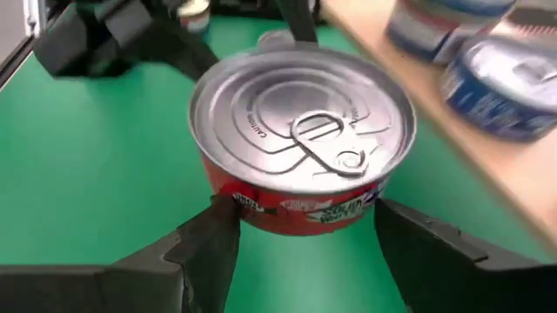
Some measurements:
how far ahead along the gripper direction is the tin at 302,116
0.8 cm
Sideways and up-down adjustment to point the claw at the tin at 302,116?
A) left: 0.3 cm and down: 3.3 cm
B) left: 0.3 cm and up: 3.3 cm
B) left: 0.3 cm and up: 3.3 cm
